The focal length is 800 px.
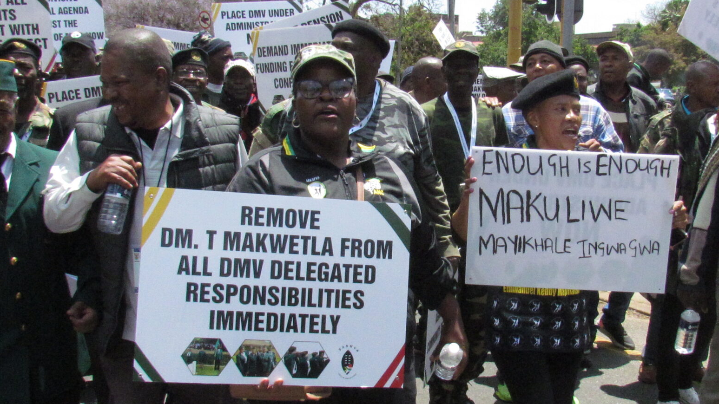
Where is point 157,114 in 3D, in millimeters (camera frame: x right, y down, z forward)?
(-746, -323, 3034)

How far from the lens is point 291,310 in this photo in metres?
2.38

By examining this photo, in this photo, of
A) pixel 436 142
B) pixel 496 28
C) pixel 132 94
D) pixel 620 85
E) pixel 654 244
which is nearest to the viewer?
pixel 132 94

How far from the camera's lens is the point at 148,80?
294 cm

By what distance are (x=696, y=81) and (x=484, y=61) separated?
30481mm

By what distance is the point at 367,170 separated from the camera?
2.62 meters

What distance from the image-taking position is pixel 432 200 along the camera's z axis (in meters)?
3.44

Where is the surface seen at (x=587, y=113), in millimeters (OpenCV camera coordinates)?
(1248, -484, 4319)

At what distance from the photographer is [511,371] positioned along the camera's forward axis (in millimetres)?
3172

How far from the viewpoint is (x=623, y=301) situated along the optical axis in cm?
626

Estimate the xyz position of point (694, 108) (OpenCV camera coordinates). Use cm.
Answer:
(219, -61, 513)

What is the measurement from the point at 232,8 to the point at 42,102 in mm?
3092

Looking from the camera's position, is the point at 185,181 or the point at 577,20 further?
the point at 577,20

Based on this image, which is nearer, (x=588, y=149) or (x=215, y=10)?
(x=588, y=149)

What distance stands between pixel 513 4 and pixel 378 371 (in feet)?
28.1

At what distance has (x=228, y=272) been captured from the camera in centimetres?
237

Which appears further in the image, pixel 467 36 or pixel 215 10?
pixel 467 36

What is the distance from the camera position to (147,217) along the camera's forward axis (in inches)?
92.2

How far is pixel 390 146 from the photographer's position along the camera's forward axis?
11.7 feet

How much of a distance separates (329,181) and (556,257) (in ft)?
4.09

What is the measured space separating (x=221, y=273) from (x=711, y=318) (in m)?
3.65

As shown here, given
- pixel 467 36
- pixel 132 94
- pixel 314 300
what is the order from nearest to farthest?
pixel 314 300 → pixel 132 94 → pixel 467 36

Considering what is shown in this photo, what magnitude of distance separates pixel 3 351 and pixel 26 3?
508 cm
